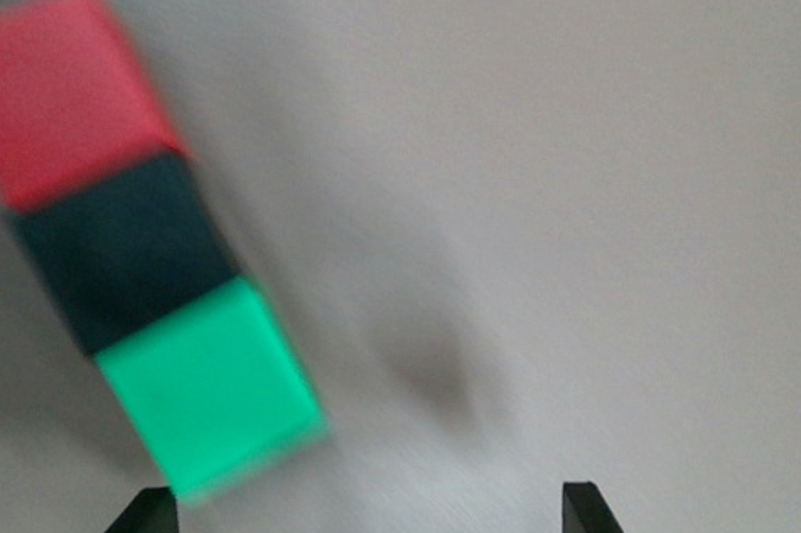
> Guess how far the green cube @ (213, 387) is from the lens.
13.2 centimeters
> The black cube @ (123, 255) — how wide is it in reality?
3.4 centimeters
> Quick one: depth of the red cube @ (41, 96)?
12.7 centimeters
